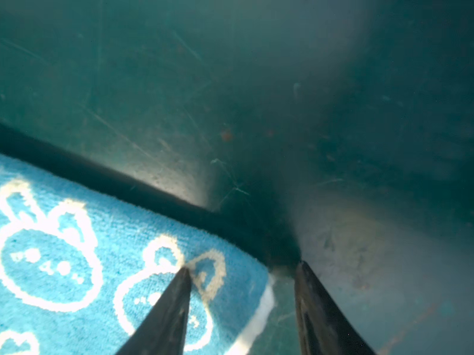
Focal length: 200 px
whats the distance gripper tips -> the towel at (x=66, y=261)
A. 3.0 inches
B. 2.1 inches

A.

